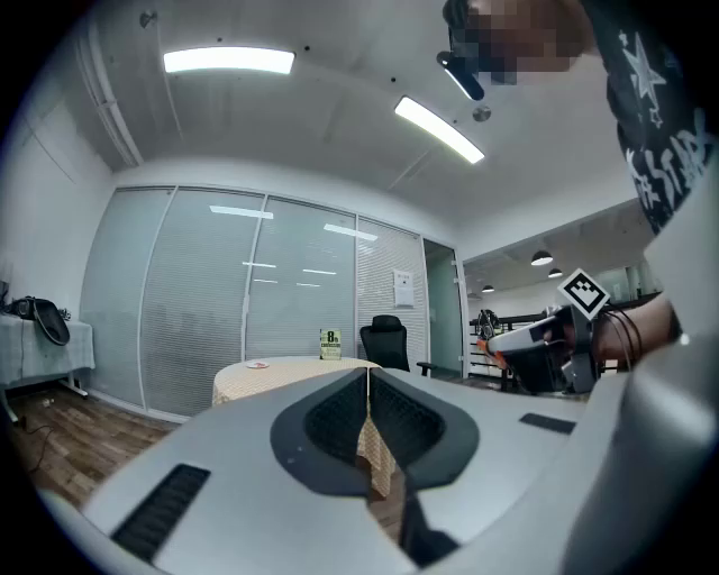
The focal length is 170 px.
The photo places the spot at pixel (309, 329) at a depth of 5.2 feet.
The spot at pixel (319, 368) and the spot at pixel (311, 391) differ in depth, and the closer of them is the spot at pixel (311, 391).
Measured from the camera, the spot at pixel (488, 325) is 6.1 feet away.
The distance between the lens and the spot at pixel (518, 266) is 8.7 feet.
